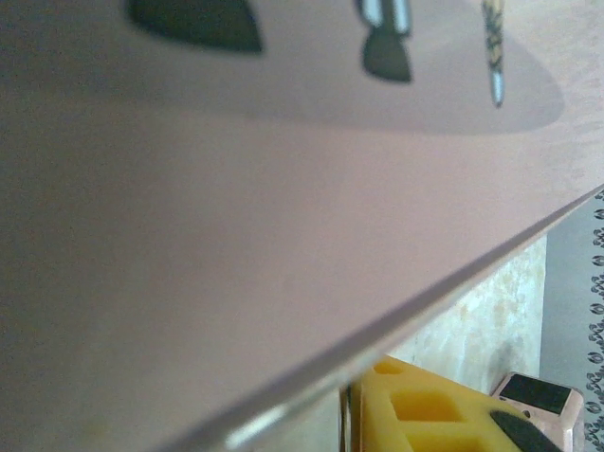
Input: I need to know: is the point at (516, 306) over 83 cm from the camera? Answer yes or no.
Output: No
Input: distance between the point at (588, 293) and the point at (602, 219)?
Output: Approx. 9.5 cm
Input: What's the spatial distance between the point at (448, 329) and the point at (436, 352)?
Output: Approx. 2.0 cm
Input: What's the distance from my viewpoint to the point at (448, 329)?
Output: Approx. 24.1 cm
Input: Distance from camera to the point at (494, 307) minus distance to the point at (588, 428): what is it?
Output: Approx. -14.4 cm
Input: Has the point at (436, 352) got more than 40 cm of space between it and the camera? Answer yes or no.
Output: No
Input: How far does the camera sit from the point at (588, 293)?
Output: Approx. 46.9 cm
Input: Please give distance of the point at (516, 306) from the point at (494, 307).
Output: Approx. 6.6 cm
